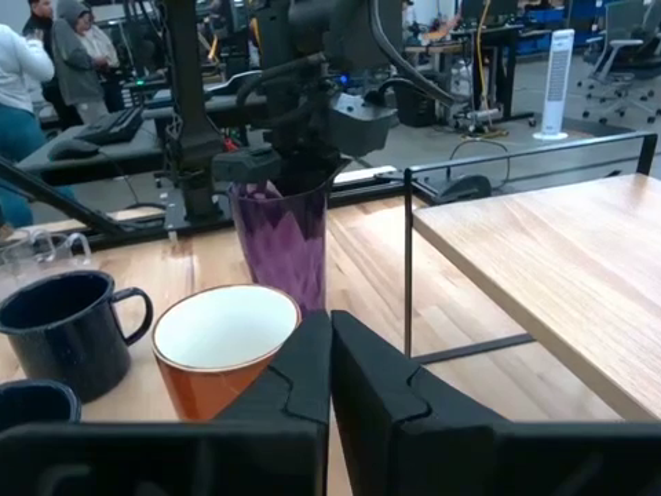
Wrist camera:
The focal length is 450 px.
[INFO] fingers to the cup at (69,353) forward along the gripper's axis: 22 cm
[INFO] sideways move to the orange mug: Left by 5 cm
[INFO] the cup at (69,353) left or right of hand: Left
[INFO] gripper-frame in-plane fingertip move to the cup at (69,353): Left by 20 cm, then down by 16 cm
